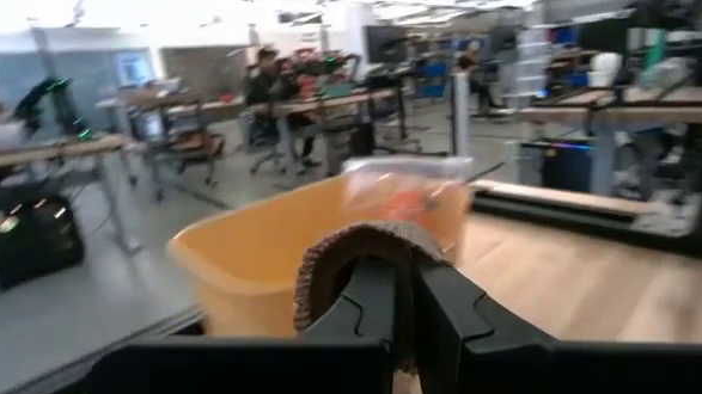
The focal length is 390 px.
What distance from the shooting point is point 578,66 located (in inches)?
161.07

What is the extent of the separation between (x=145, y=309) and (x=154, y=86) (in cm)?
291.6

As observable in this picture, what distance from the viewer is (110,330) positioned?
188.8 cm

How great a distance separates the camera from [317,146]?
4.239m

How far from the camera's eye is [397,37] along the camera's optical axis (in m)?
4.278

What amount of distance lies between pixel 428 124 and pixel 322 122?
178.1cm

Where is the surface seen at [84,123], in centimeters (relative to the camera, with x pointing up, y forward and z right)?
(53.1, 282.9, -192.2)

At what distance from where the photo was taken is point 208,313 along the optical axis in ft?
1.115

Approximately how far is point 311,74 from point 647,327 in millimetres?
3715

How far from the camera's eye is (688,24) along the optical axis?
204.5cm

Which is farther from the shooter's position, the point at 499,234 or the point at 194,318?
the point at 499,234

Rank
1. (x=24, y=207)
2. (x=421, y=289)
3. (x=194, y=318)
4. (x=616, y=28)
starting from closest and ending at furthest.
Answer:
(x=421, y=289)
(x=194, y=318)
(x=616, y=28)
(x=24, y=207)

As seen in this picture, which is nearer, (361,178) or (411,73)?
(361,178)

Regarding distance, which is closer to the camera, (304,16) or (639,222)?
(639,222)

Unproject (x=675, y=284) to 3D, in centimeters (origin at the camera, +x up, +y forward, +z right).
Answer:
(-9.5, 40.3, 35.1)

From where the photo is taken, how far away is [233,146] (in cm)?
510.5

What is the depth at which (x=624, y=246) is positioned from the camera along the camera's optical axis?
19.43 inches

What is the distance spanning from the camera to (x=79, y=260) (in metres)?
2.672

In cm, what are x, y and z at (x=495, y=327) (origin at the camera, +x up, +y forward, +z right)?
(-2.1, 6.1, 2.3)

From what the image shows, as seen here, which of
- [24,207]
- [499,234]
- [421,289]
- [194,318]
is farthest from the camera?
[24,207]

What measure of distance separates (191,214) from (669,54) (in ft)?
11.733

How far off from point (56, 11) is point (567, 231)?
15.715 feet

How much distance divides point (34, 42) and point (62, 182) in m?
1.584
